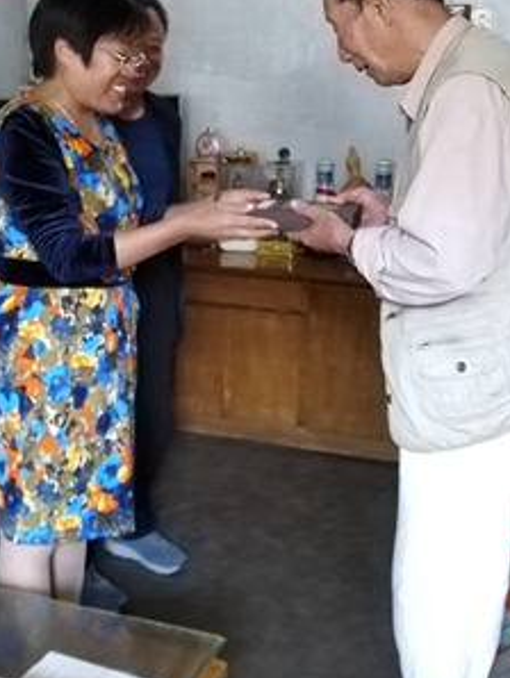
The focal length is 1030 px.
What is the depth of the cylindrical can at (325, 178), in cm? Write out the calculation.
Endpoints: (325, 160), (325, 202)
True size ≈ 16.5 cm
Size in pixels = 202 − 160 = 42 px
Depth = focal length × true size / size in pixels = 1030 × 16.5 / 42 = 404.6 cm
